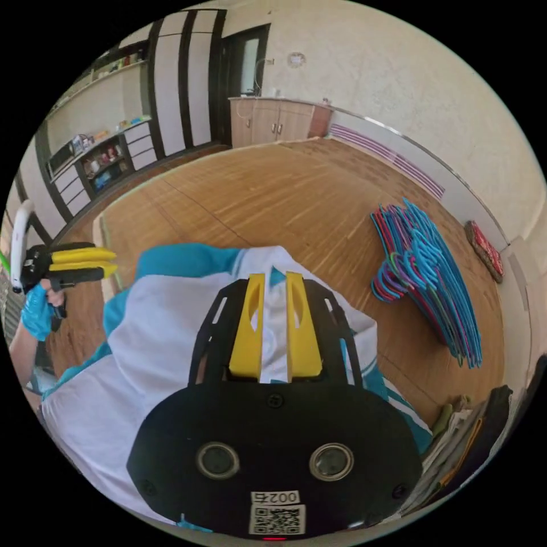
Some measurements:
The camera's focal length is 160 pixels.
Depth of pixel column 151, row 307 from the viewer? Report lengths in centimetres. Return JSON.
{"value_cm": 24.3}
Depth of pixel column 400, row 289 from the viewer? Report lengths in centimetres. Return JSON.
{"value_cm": 27.4}
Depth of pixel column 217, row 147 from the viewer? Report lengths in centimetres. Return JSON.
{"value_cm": 240.8}
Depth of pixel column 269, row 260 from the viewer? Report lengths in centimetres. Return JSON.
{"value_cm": 30.7}
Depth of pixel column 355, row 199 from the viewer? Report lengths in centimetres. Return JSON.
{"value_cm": 58.8}
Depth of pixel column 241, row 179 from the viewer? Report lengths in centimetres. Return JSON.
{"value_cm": 55.9}
